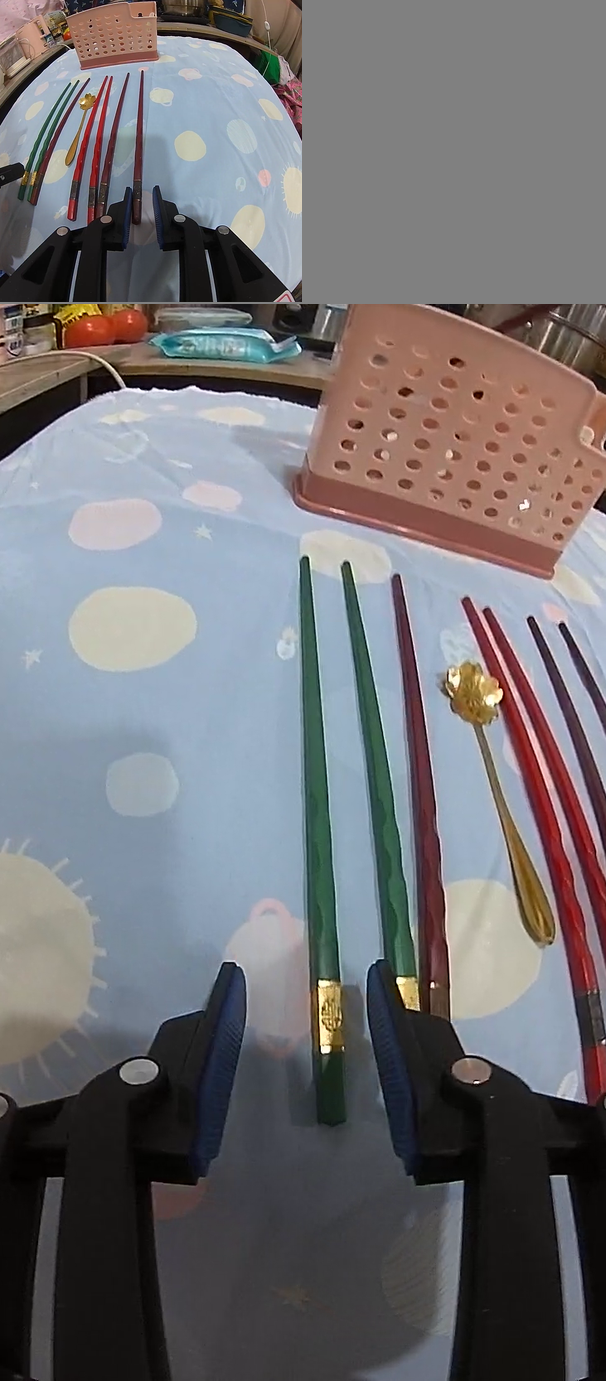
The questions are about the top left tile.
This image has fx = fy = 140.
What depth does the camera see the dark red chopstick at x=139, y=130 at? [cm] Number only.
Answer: 16.1
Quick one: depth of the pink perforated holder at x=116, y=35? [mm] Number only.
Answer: 213
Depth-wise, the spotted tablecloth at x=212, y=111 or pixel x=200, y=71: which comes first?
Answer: spotted tablecloth at x=212, y=111
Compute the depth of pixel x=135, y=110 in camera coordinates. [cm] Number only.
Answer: 17.9
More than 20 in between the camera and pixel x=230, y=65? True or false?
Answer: false
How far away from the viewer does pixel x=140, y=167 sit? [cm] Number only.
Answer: 13.7
